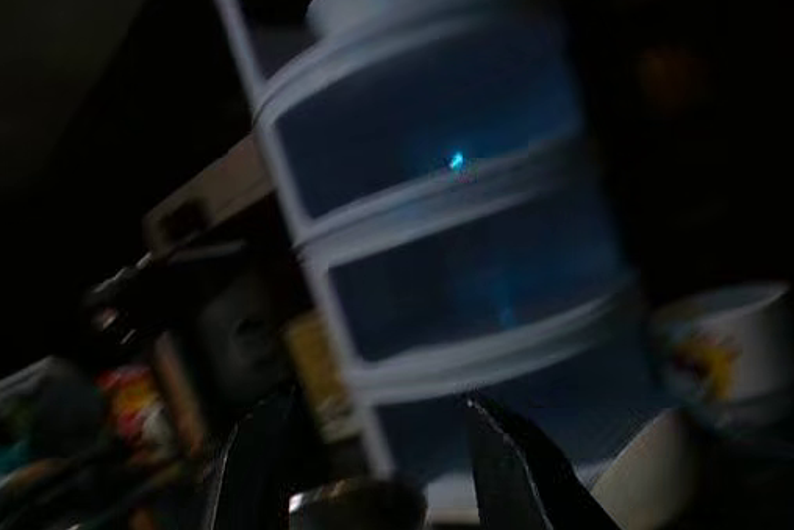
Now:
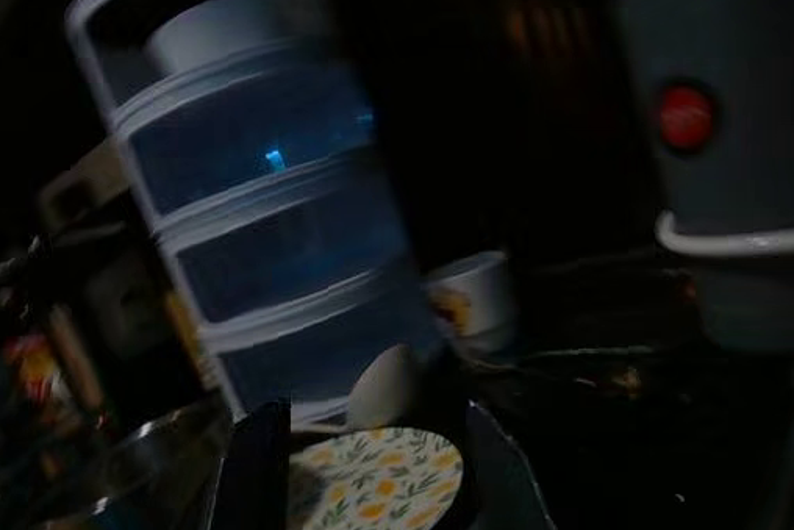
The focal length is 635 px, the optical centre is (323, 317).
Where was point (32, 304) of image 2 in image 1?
[137, 328]
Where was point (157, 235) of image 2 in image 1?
[301, 245]
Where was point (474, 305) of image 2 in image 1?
[741, 360]
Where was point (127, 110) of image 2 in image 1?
[274, 85]
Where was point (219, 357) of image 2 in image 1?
[375, 408]
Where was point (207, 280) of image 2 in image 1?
[359, 307]
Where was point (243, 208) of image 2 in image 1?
[423, 210]
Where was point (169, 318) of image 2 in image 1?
[289, 354]
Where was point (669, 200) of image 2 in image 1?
out of view
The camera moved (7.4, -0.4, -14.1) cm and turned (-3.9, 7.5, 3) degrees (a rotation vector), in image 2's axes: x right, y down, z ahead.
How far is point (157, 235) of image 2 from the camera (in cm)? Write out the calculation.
Same point in image 1: (301, 245)
Lens distortion: small
With the camera's turn undone = (301, 245) rotated by (3.9, -7.5, -3) degrees = (211, 203)
Shift in x = 211 - 157 = 54 px
Pixels from centre = 211 - 323 = -112 px
Depth = (focal length * move right - pixels from centre * move ahead) / shift = (635 * 7.4 - (-112) * (-14.1)) / 54 = (4699 - 1579.2) / 54 = 3119.8 / 54 = 57.8 cm
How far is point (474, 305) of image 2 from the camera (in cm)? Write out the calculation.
Same point in image 1: (741, 360)
Lens distortion: small
With the camera's turn undone = (741, 360) rotated by (3.9, -7.5, -3) degrees = (631, 297)
Shift in x = 631 - 474 = 157 px
Pixels from centre = 631 - 323 = 308 px
Depth = (focal length * move right - pixels from centre * move ahead) / shift = (635 * 7.4 - 308 * (-14.1)) / 157 = (4699 - (-4342.8)) / 157 = 9041.8 / 157 = 57.6 cm
